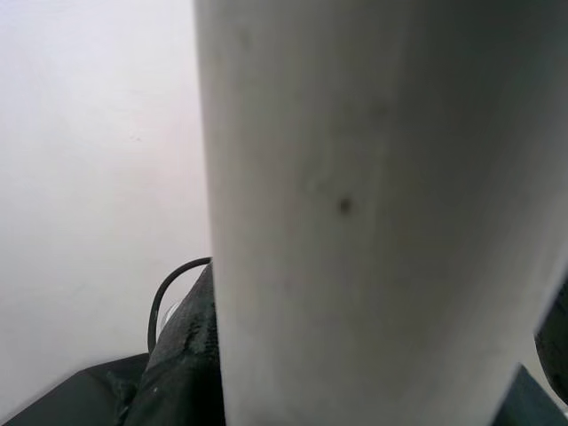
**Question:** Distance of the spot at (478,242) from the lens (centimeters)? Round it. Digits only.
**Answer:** 6

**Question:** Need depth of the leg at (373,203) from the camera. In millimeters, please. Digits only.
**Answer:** 57

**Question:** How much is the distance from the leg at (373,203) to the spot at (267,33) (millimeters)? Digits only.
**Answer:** 36

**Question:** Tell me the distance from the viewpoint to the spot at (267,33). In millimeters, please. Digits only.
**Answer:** 66

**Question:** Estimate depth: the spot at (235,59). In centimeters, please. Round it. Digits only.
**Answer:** 8

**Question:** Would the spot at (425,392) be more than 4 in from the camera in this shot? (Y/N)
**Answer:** N.

